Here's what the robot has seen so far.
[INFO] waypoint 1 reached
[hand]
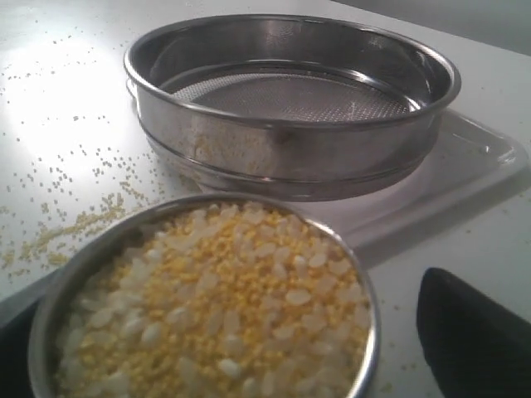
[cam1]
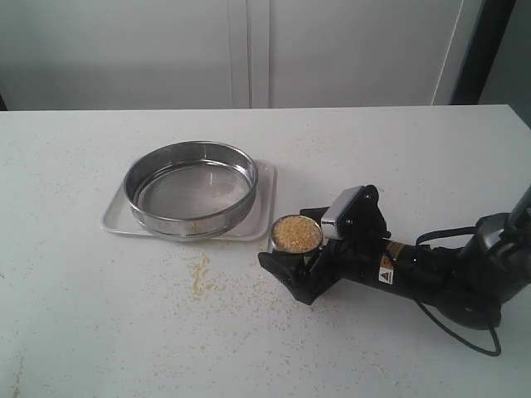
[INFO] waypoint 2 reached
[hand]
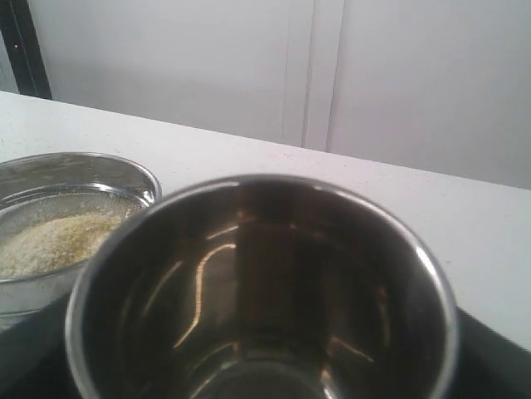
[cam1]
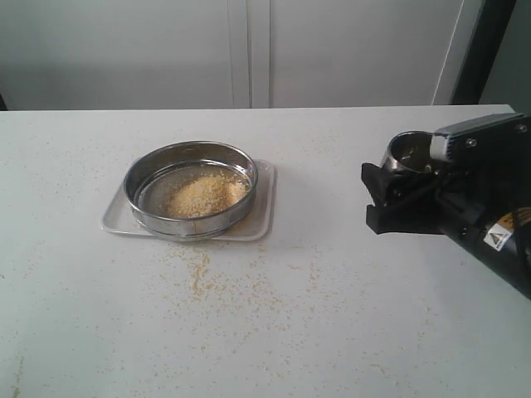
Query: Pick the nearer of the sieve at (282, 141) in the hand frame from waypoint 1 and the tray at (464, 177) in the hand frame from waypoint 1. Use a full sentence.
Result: Out of the sieve at (282, 141) in the hand frame from waypoint 1 and the tray at (464, 177) in the hand frame from waypoint 1, closest to the camera is the sieve.
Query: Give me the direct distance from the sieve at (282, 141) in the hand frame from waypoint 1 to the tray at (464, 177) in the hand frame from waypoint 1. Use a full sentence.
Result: As the crow flies, the sieve at (282, 141) in the hand frame from waypoint 1 to the tray at (464, 177) in the hand frame from waypoint 1 is 12.6cm.
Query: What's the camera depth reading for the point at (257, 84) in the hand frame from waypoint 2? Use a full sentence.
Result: Looking through the camera, the point at (257, 84) in the hand frame from waypoint 2 is about 115.7cm away.
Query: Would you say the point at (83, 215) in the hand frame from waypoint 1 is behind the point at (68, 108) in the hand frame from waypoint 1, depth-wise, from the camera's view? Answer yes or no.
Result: no
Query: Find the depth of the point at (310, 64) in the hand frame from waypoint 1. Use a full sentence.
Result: The scene depth at the point at (310, 64) in the hand frame from waypoint 1 is 38.7cm.
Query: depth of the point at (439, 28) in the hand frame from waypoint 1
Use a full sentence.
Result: From where the picture was taken, the point at (439, 28) in the hand frame from waypoint 1 is about 102.5cm away.
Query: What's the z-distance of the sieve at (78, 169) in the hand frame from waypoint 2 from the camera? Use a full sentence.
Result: The depth of the sieve at (78, 169) in the hand frame from waypoint 2 is 50.4cm.
